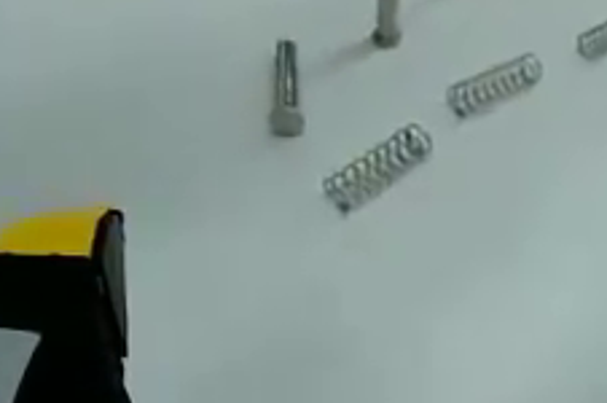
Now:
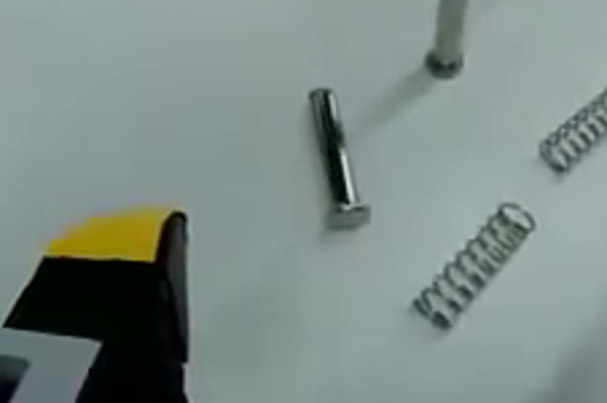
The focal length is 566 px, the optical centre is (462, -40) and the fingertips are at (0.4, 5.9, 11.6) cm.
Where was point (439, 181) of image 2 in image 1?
[365, 113]
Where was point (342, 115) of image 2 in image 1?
[299, 62]
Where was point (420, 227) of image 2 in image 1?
[342, 141]
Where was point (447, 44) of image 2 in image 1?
[385, 18]
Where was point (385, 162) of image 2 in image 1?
[326, 97]
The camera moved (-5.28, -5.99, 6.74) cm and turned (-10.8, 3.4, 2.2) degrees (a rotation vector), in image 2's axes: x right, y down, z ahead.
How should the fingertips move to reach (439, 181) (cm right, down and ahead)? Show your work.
Match in image 1: (365, 113)
Lens distortion: large, but it has little effect on this depth
With the camera's turn undone = (365, 113) rotated by (10.8, -3.4, -2.2) degrees = (338, 8)
Parallax in y = 8 - 181 = -173 px
Pixels from centre = 8 - (-40) = 48 px
Depth = (focal length * move down - pixels from centre * move ahead) / parallax = (566 * (-5.99) - 48 * 6.74) / (-173) = (-3390.34 - 323.52) / (-173) = -3713.86 / (-173) = 21.5 cm
Right of the camera ≈ -0.9 cm
Down from the camera ≈ 8.8 cm
Offset = (right, down, depth) - fingertips = (-0.9, 8.8, 21.5) - (0.4, 5.9, 11.6) = (-1.3, 2.9, 9.9) cm
Between the fingers? no
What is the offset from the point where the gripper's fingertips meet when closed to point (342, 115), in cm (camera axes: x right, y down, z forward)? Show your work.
Match in image 1: (299, 62)
Lens distortion: small
With the camera's turn undone = (299, 62) rotated by (10.8, -3.4, -2.2) degrees = (267, -38)
Parallax in y = -38 - 115 = -153 px
Pixels from centre = -38 - (-40) = 2 px
Depth = (focal length * move down - pixels from centre * move ahead) / parallax = (566 * (-5.99) - 2 * 6.74) / (-153) = (-3390.34 - 13.48) / (-153) = -3403.82 / (-153) = 22.2 cm
Right of the camera ≈ -4.9 cm
Down from the camera ≈ 6.3 cm
Offset = (right, down, depth) - fingertips = (-4.9, 6.3, 22.2) - (0.4, 5.9, 11.6) = (-5.3, 0.4, 10.6) cm
Between the fingers? no
